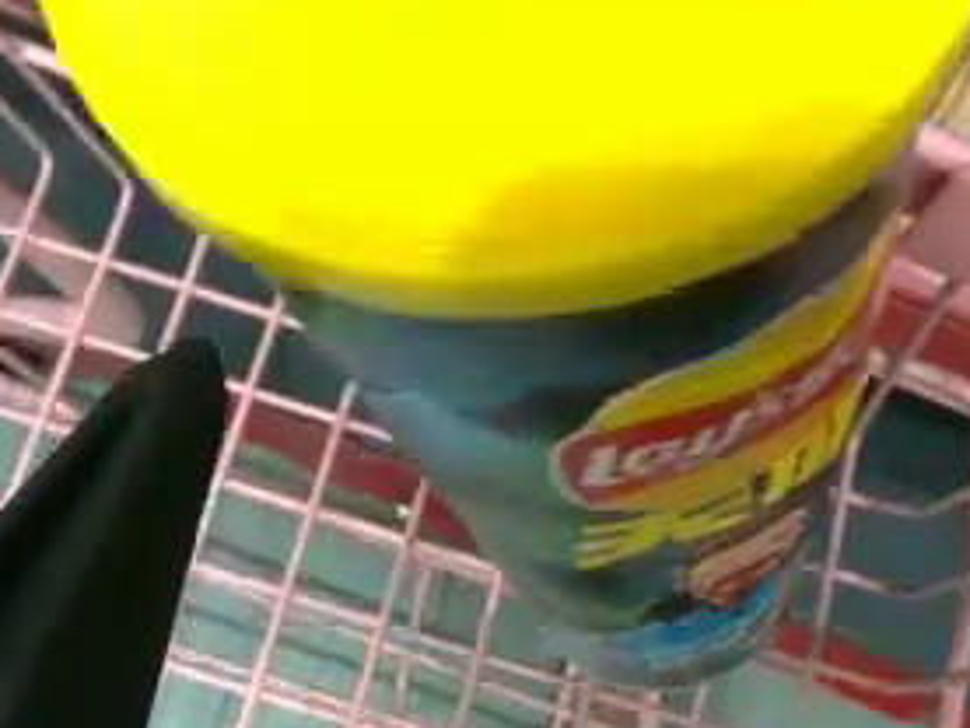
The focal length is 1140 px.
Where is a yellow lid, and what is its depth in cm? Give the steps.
Pixel: (506, 36)
Edges: (61, 52), (957, 52)
Size in pixels = 957 − 61 = 896 px
Physical size ≈ 6.0 cm
Distance = focal length × physical size ÷ size in pixels = 1140 × 6.0 ÷ 896 = 7.6 cm
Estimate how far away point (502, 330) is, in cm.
7.9
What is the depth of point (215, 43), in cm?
7.6
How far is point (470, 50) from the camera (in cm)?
7.5
